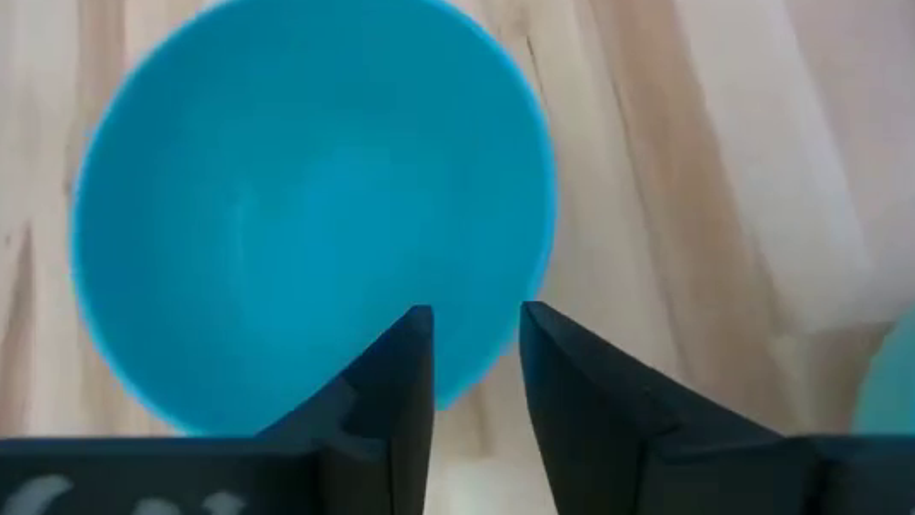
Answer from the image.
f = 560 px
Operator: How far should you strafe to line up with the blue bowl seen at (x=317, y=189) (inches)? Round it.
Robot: My estimate is 2 inches left.
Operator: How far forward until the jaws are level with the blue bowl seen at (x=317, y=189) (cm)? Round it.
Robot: Around 13 centimetres forward.
